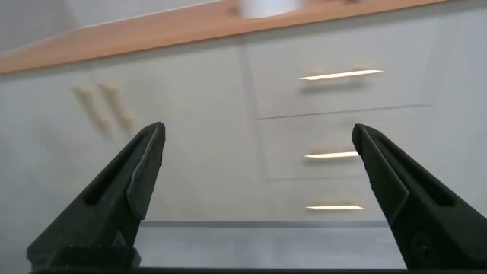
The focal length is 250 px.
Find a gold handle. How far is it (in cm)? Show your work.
Location: (84, 94)
Opposite edges: (77, 86), (106, 131)
Apparent size = √((106 - 77)² + (131 - 86)²) = 54 px
Actual size ≈ 14.6 cm
Distance = focal length × actual size / apparent size = 250 × 14.6 / 54 = 67.6 cm
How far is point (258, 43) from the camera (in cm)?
53.1
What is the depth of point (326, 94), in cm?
59.0
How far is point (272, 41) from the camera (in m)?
0.526
